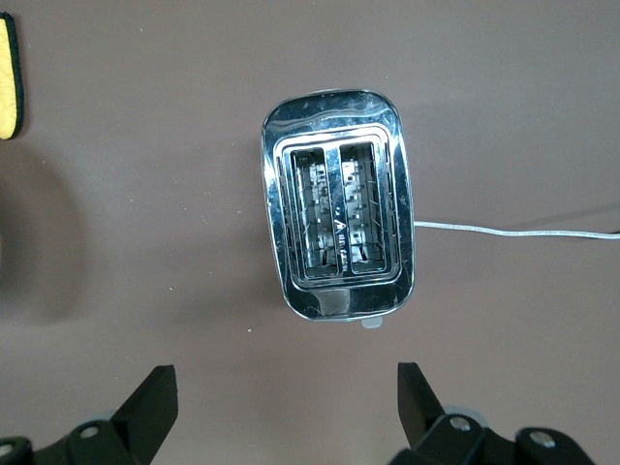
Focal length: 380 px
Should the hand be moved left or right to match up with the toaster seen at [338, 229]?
For the toaster seen at [338, 229], it's right.
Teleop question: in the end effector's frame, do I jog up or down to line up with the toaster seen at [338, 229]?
Go up.
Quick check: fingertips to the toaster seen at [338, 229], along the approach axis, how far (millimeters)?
Approximately 251 millimeters.
